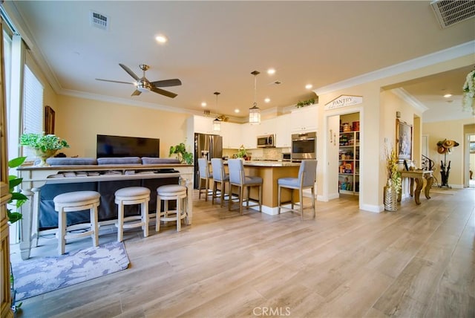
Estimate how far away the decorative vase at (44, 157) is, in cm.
209.2
